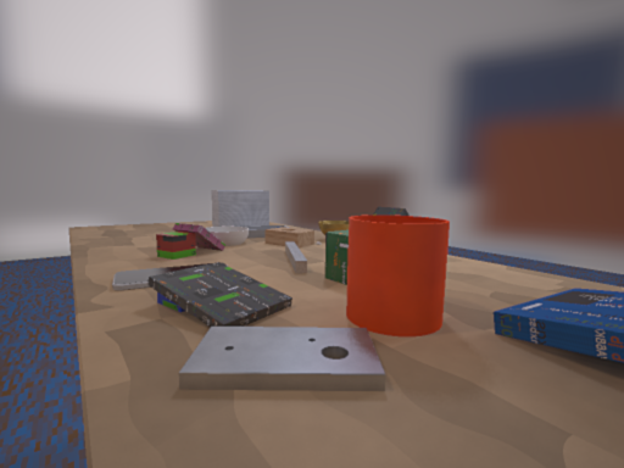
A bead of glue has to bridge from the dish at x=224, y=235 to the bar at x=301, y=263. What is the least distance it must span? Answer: about 11.2 centimeters
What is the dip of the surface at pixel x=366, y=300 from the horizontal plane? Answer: about 90 degrees
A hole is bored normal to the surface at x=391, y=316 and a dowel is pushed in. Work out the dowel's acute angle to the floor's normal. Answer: about 90 degrees
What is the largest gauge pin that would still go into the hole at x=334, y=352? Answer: about 1.9 centimeters
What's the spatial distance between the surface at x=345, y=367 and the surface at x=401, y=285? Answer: about 9.4 centimeters
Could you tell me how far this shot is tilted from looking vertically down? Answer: about 82 degrees
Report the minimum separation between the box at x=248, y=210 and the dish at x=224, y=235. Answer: about 9.9 centimeters
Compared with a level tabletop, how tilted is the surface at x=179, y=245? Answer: about 90 degrees
